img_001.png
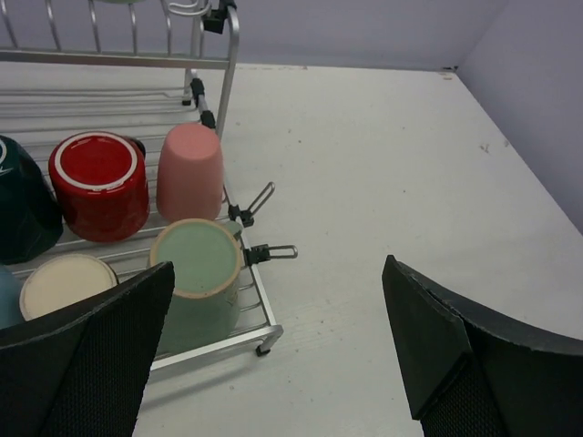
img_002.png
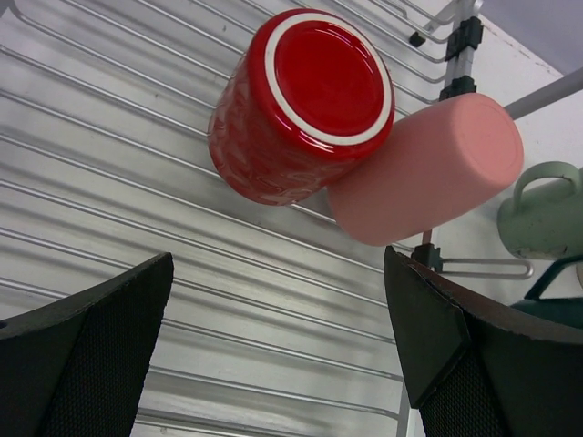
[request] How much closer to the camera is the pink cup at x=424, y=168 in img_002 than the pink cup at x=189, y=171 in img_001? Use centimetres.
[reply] 16.4
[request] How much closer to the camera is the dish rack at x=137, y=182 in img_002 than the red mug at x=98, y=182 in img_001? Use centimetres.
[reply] 7.1
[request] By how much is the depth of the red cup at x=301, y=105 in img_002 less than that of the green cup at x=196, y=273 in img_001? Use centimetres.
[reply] 11.7
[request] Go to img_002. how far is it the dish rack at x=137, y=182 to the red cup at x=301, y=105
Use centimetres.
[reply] 14.8
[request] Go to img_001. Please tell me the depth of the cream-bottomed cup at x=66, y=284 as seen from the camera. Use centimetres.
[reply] 26.7
